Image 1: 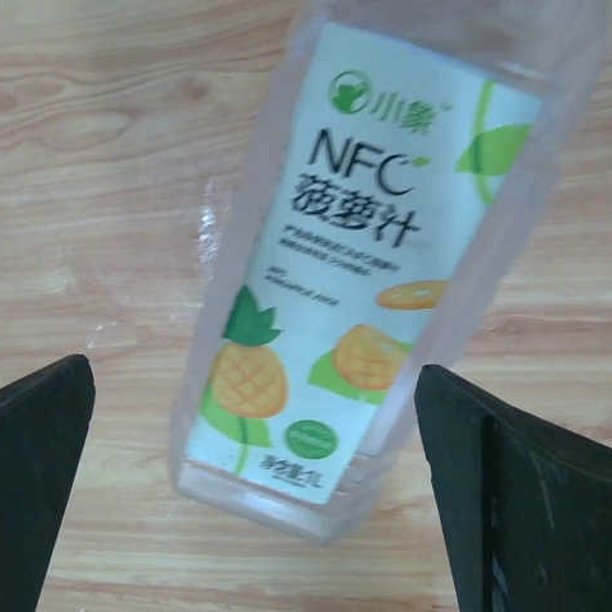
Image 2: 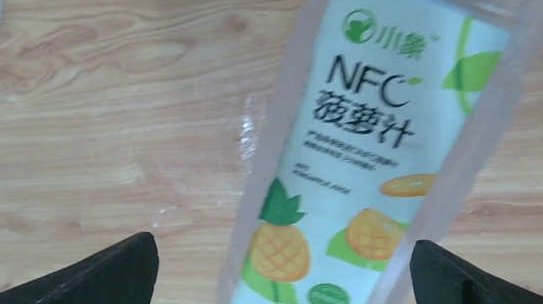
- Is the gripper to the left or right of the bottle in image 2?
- left
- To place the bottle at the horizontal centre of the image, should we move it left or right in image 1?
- left
